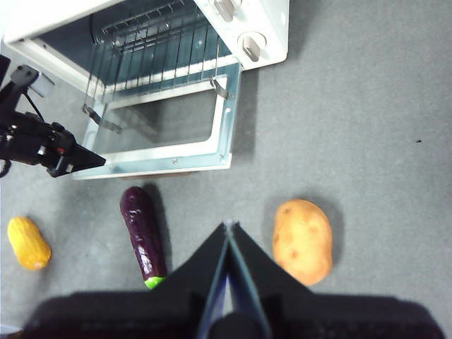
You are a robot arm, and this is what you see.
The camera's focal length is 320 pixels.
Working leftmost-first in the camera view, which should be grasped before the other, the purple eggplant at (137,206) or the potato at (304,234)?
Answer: the purple eggplant
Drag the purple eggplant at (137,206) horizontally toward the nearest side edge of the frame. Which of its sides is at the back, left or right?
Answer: right
